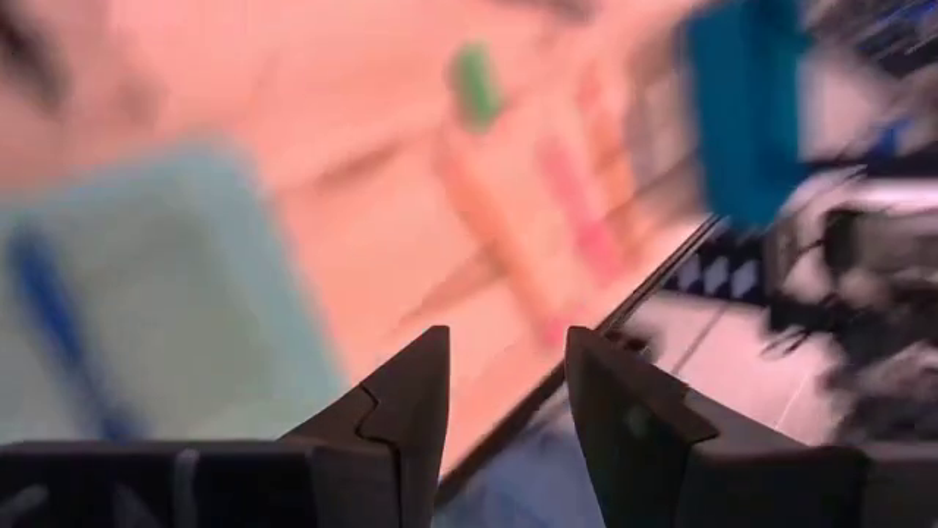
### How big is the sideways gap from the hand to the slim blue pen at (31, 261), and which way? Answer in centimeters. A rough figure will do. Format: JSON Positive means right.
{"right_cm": -18}

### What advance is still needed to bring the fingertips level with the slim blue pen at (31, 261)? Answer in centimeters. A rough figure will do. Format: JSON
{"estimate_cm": 7}

